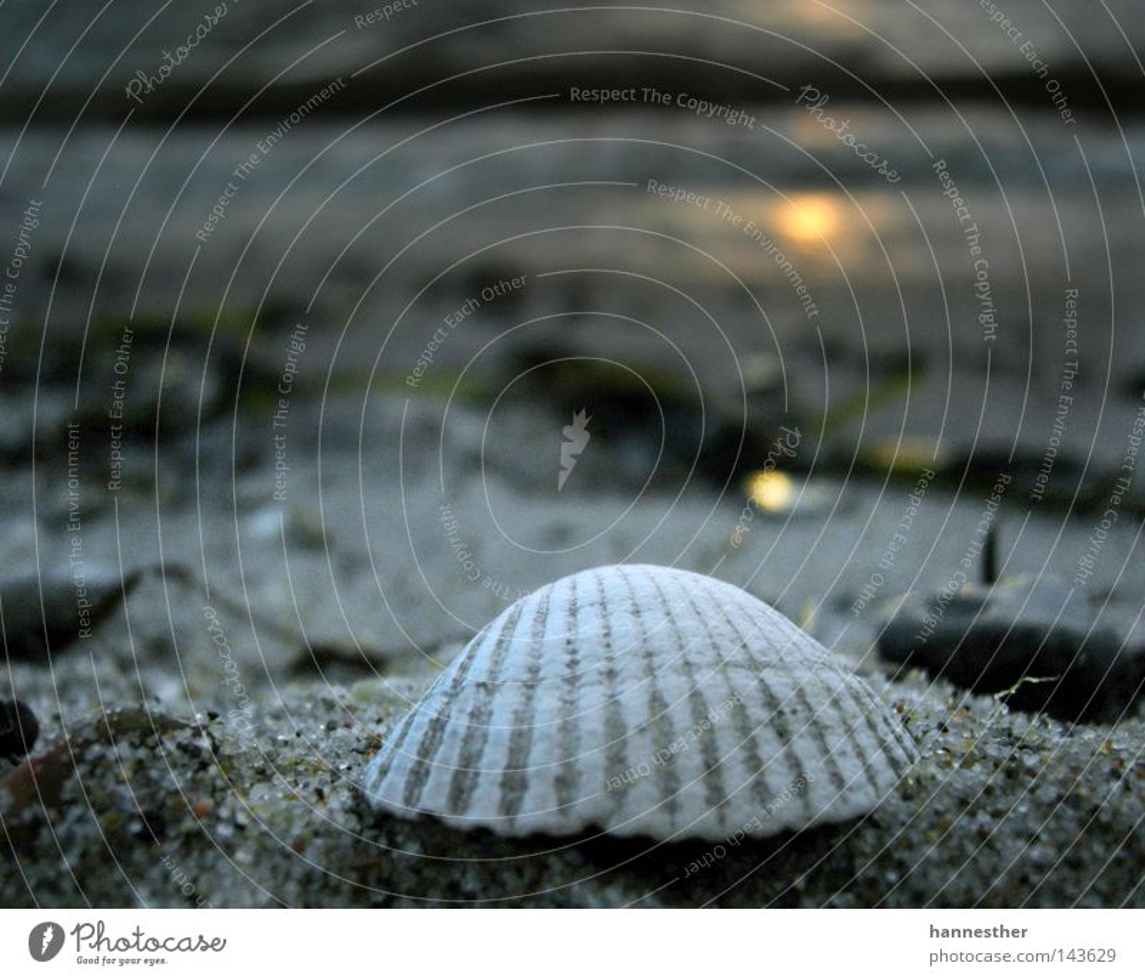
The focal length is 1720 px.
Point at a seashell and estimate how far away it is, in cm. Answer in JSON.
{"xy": [643, 720], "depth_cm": 10.6}
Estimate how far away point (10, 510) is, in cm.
12.6
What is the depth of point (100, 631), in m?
0.124
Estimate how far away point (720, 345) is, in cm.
12.9
